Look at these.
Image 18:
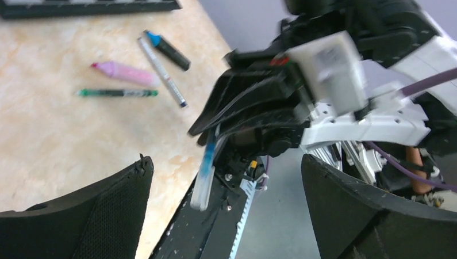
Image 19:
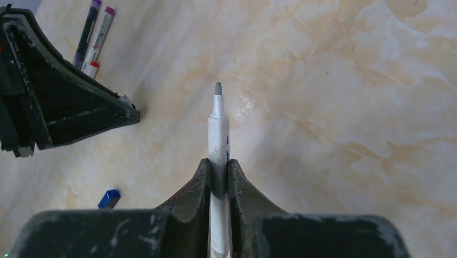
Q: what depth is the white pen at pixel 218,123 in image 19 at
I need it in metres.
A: 0.128
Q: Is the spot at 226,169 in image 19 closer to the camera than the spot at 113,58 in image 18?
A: Yes
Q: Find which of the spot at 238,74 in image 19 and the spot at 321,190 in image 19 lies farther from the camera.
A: spot at 238,74 in image 19
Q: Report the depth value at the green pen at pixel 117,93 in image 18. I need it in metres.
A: 0.330
